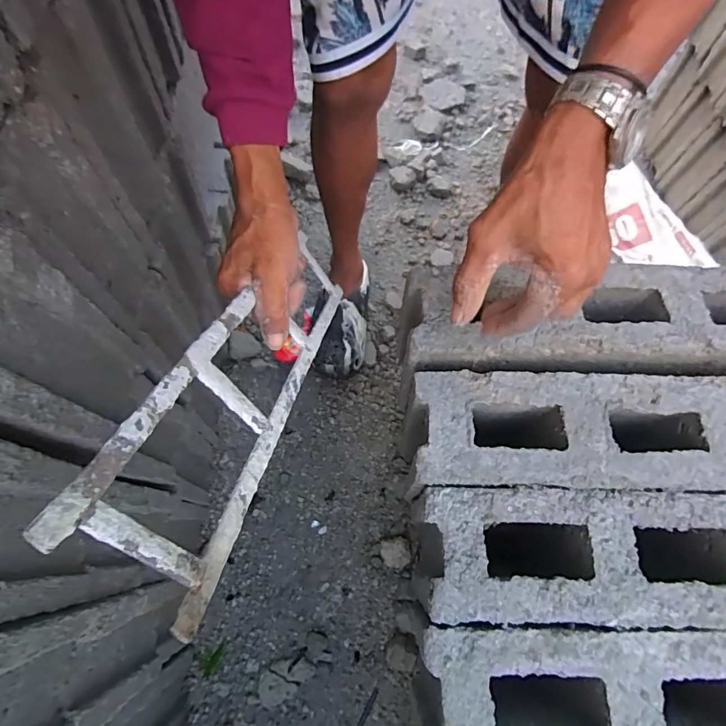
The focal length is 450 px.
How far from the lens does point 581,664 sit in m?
0.317

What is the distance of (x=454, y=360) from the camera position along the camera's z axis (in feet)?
1.355

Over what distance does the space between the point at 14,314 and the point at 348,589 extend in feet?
2.074

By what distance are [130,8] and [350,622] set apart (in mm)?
822

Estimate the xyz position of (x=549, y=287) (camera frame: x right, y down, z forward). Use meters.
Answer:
(0.117, -0.047, 0.282)

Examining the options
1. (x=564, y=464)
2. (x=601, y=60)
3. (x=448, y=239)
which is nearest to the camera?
(x=601, y=60)

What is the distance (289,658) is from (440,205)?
914 millimetres

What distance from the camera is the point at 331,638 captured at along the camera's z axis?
0.694m

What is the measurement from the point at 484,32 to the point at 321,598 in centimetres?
148.5

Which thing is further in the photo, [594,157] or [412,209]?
[412,209]

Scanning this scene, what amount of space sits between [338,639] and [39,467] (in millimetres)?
579

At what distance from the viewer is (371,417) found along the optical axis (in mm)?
822

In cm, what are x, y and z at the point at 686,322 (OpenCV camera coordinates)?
(29.4, -3.7, 40.6)

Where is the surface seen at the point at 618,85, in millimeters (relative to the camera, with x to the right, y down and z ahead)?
(146, -158, 255)

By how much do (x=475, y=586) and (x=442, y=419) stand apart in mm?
129

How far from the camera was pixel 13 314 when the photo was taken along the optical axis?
10.15 inches

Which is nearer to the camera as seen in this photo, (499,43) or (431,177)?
(431,177)

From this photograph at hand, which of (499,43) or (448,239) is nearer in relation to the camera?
(448,239)

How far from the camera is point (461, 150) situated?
1082 mm

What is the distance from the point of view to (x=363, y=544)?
2.445ft

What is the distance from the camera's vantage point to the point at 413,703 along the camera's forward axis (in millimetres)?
669

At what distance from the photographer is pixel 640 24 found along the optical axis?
0.248 meters

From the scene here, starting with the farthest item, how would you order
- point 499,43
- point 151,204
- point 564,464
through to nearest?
point 499,43
point 151,204
point 564,464
